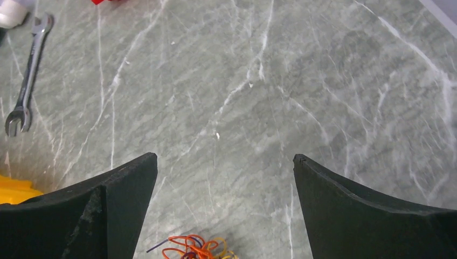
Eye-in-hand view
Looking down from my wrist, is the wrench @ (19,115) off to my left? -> yes
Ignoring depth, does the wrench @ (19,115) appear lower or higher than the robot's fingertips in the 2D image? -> higher
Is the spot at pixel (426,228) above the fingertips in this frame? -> no
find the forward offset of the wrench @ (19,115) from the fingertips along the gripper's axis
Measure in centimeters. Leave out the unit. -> 17.8
